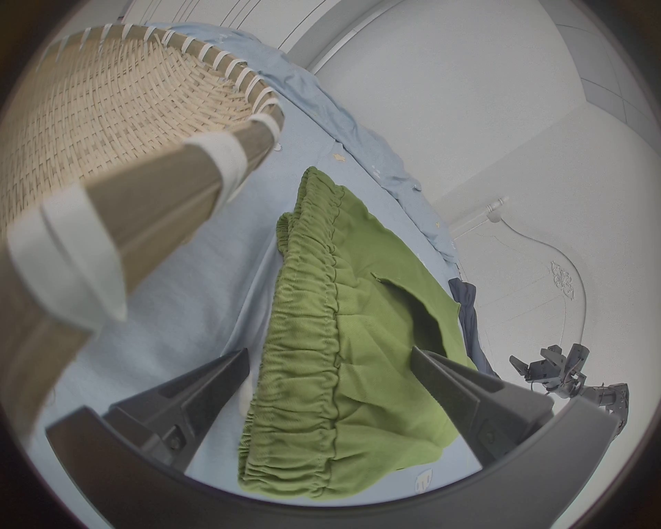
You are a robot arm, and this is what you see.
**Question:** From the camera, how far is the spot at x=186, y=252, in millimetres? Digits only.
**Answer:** 78

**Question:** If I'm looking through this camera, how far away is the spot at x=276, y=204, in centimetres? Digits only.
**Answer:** 14.3

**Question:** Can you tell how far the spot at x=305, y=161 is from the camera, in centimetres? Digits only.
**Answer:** 22.1

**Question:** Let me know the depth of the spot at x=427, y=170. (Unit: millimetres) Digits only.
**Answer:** 1345

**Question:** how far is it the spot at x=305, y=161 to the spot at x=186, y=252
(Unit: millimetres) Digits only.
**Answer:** 201

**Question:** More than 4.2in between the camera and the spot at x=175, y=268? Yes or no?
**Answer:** No

